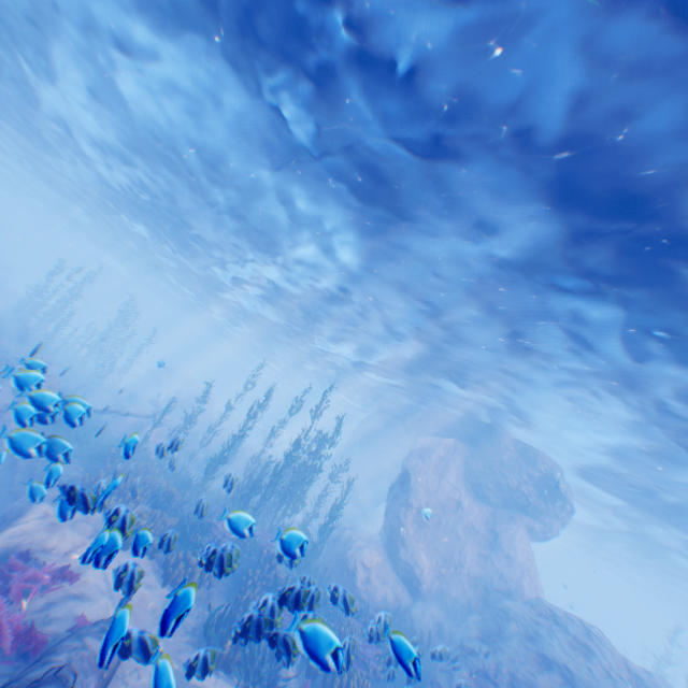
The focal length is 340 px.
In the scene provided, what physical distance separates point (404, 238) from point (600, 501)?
24527 mm

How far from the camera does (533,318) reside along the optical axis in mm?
11195

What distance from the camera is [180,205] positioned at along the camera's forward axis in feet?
62.5

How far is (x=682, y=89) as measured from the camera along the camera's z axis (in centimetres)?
507

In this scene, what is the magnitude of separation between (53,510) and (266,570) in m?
7.05

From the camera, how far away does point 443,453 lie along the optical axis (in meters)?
20.9

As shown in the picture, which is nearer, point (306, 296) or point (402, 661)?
point (402, 661)

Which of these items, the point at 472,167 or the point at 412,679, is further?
the point at 412,679

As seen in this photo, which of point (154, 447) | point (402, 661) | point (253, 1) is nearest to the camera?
point (402, 661)

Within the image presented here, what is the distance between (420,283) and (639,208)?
22.4ft

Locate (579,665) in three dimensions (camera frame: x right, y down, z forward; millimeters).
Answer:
(8242, 11246, 12016)

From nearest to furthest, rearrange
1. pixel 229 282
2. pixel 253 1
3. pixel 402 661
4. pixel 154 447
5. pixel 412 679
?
pixel 402 661 → pixel 253 1 → pixel 412 679 → pixel 154 447 → pixel 229 282

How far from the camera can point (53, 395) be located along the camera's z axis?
602cm

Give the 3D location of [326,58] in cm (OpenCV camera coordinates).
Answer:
(-39, -626, 755)

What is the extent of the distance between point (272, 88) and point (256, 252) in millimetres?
10386

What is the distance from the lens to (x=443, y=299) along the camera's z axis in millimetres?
13031

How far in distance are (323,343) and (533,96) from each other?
2222 cm

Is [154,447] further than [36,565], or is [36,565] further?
[154,447]

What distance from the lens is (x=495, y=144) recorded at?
7.18 meters

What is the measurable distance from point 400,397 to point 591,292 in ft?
67.0

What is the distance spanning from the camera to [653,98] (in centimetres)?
532

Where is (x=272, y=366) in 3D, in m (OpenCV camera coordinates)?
(-11.28, 3.48, 54.28)

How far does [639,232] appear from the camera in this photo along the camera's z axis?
7.13 meters
